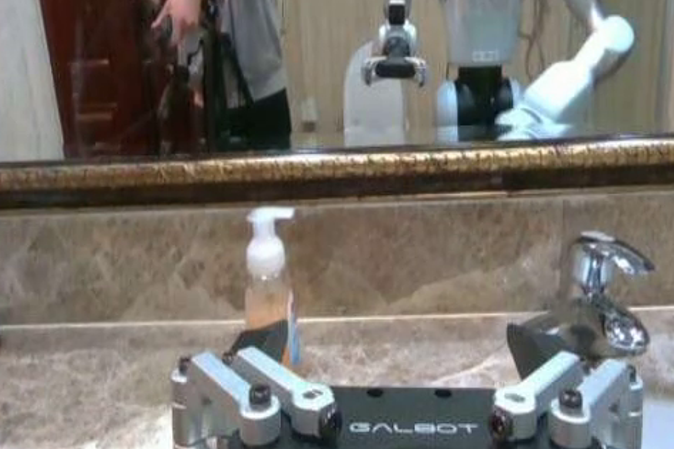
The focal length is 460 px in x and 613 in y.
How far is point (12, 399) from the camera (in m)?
0.499
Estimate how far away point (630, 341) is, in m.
0.404
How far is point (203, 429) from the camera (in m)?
0.152
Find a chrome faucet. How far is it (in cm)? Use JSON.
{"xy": [589, 325], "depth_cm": 47.2}
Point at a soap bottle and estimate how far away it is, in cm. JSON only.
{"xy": [270, 294], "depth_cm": 47.6}
